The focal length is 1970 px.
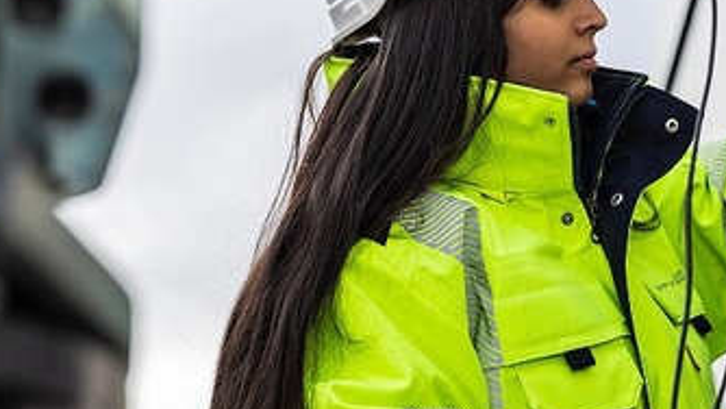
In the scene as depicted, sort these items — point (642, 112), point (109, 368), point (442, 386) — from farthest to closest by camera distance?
point (642, 112) → point (442, 386) → point (109, 368)

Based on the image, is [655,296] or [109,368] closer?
[109,368]

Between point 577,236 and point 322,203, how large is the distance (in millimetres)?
362

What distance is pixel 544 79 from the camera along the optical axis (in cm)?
289

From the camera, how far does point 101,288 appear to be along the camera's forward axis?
1.40ft

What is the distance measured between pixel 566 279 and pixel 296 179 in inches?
18.5

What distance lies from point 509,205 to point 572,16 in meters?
0.35

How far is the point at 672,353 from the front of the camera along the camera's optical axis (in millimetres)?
2682

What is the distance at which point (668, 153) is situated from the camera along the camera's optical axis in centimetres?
291

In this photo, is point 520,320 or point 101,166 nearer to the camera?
point 101,166

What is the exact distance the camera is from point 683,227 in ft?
9.47

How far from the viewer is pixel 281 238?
2751mm

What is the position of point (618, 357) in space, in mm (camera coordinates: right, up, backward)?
(338, -203, -2594)

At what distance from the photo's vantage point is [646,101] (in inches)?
116

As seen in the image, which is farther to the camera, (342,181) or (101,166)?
(342,181)

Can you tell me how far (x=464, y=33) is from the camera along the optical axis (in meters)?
2.89

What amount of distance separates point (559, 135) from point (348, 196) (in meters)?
0.32

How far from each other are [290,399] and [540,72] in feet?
2.22

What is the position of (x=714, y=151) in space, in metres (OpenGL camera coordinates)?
(0.53, 0.08, -2.98)

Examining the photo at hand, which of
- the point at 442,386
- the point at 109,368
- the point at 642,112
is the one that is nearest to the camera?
the point at 109,368

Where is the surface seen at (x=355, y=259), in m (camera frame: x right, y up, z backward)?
(-0.01, -0.07, -2.63)

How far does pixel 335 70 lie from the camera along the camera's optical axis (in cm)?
303

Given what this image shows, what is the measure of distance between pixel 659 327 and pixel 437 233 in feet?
1.11
